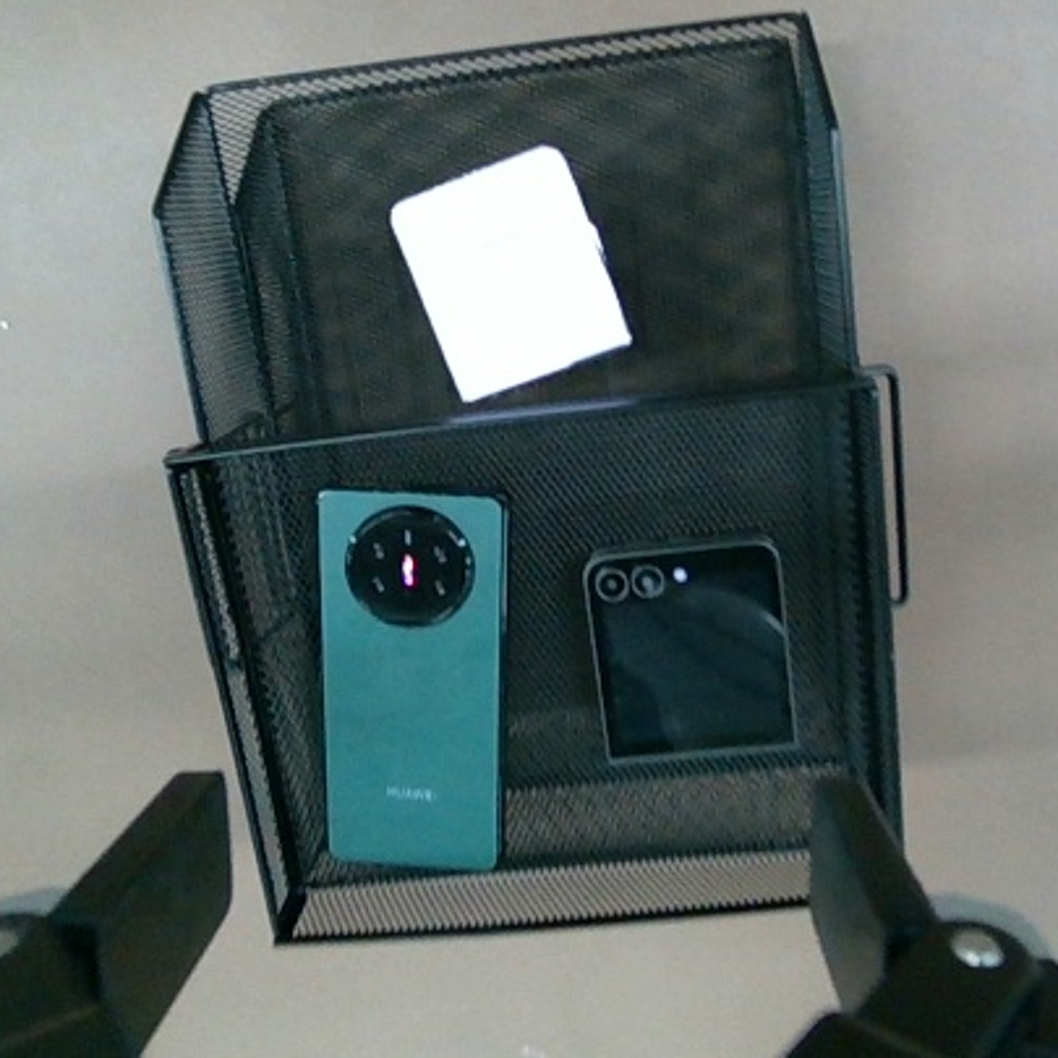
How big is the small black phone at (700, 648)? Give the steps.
Real span: about 7.1 cm
Edge pixels: (596, 660), (786, 639)
Apparent span = sqrt((786 - 596)^2 + (660 - 639)^2) = 191 px
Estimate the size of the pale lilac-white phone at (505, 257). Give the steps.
Real span: about 8.4 cm
Edge pixels: (472, 174), (552, 373)
Apparent span = sqrt((552 - 472)^2 + (373 - 174)^2) = 214 px
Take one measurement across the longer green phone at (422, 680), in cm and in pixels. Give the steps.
Real span: about 6.9 cm
Edge pixels: (322, 680), (500, 680)
Apparent span = 500 - 322 = 178 px
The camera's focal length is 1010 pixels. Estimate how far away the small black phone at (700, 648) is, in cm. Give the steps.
Distance from the camera = focal length * real span / apparent span = 1010 * 7.1 / 191 = 37.5 cm
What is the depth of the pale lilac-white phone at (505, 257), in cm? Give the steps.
Distance from the camera = focal length * real span / apparent span = 1010 * 8.4 / 214 = 39.6 cm
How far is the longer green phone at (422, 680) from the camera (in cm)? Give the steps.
Distance from the camera = focal length * real span / apparent span = 1010 * 6.9 / 178 = 39.2 cm
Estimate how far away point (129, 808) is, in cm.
55.5
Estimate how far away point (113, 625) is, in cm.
53.2
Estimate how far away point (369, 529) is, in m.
0.37
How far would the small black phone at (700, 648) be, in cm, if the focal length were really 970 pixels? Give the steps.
Distance from the camera = focal length * real span / apparent span = 970 * 7.1 / 191 = 36.1 cm
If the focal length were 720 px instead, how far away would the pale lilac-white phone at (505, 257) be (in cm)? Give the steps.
Distance from the camera = focal length * real span / apparent span = 720 * 8.4 / 214 = 28.3 cm
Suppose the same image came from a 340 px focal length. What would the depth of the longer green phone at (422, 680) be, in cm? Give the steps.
Distance from the camera = focal length * real span / apparent span = 340 * 6.9 / 178 = 13.2 cm
